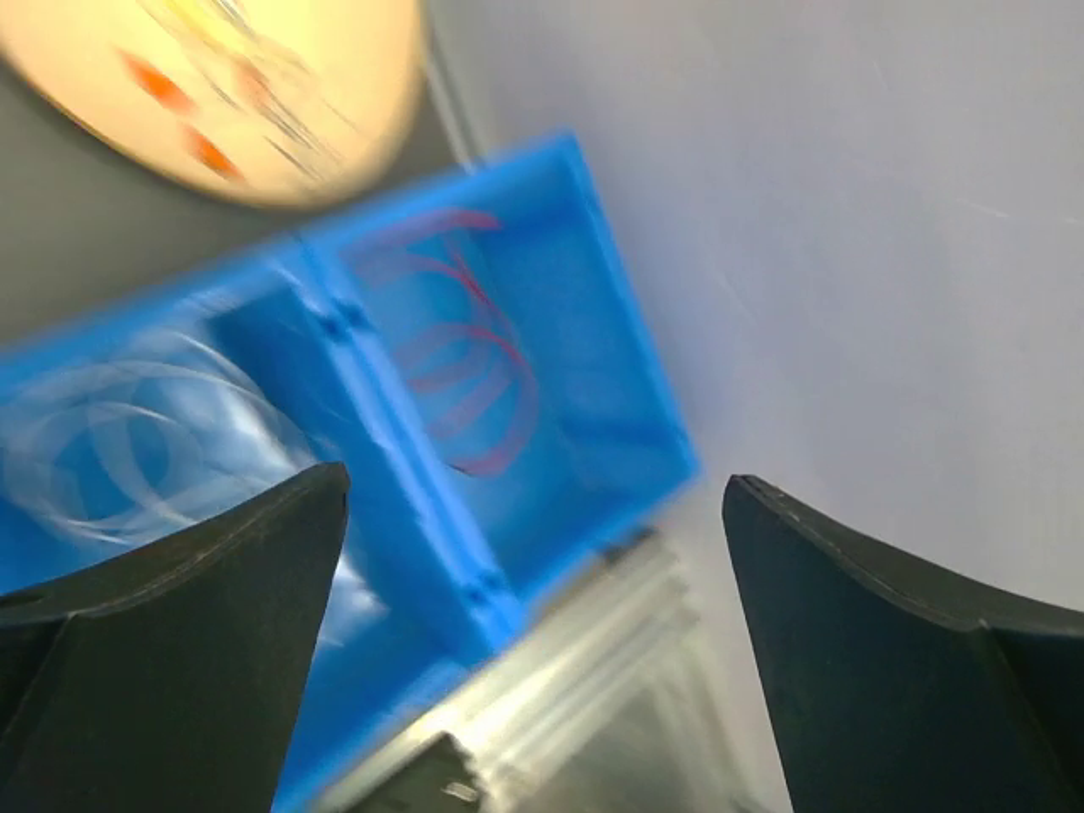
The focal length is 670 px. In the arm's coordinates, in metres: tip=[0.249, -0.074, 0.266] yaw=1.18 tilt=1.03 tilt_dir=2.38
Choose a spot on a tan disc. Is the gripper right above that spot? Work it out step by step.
Tan disc: pixel (273, 102)
Going straight down, the gripper lands at: (304, 458)
Error right in the picture: about -0.024 m
Error up in the picture: about 0.186 m
Picture right, in the arm's axes = (cos(yaw), sin(yaw)) = (cos(1.18), sin(1.18)) = (0.381, 0.925)
Picture up, in the arm's axes = (-sin(yaw), cos(yaw)) = (-0.925, 0.381)
Move = error right * picture right + error up * picture up = -0.024 * (0.381, 0.925) + 0.186 * (-0.925, 0.381) = (-0.181, 0.049) m
New position = tip + move = (0.249, -0.074) + (-0.181, 0.049) = (0.068, -0.025) m
Length of the move = sqrt((-0.181)^2 + 0.049^2) = 0.188 m
Lined up (within 0.02 m)? 0.188 >= 0.02, so no
